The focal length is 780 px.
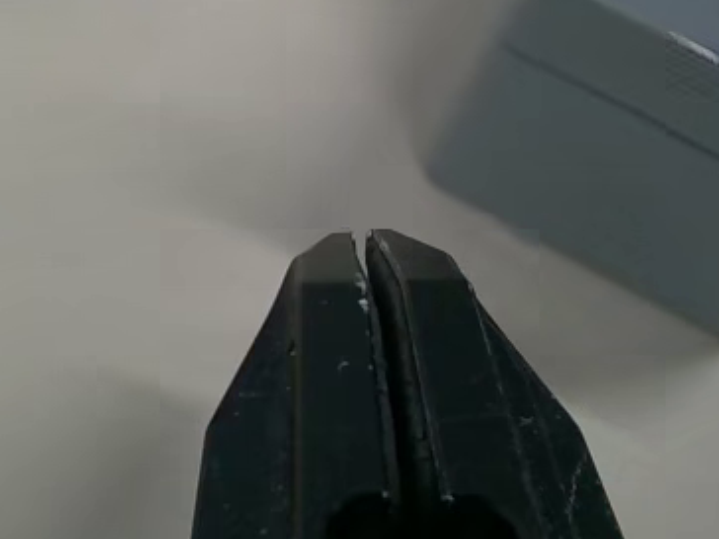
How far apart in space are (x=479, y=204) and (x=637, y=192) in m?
0.03

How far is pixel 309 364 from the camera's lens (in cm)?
6.6

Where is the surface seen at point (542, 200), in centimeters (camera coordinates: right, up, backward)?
(3.4, 1.3, -15.0)

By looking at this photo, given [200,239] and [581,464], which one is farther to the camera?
[200,239]

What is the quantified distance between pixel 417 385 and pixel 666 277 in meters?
0.10

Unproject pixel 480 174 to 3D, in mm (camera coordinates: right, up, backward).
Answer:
(23, 18, -151)

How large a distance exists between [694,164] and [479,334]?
7.6 cm

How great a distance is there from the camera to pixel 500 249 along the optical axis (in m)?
0.16

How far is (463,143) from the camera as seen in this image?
0.479 ft

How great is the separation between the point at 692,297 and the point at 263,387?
0.12 metres

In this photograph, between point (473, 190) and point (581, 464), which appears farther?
point (473, 190)

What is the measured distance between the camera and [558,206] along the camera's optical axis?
0.489 ft

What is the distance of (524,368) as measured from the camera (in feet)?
0.23

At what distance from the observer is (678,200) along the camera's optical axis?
0.14m

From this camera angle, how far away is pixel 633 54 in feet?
0.38

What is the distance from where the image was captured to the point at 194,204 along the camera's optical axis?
14.8 cm

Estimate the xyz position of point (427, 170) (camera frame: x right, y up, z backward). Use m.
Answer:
(0.014, 0.020, -0.161)

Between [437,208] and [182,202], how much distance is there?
5.1cm

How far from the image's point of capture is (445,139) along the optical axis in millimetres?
149
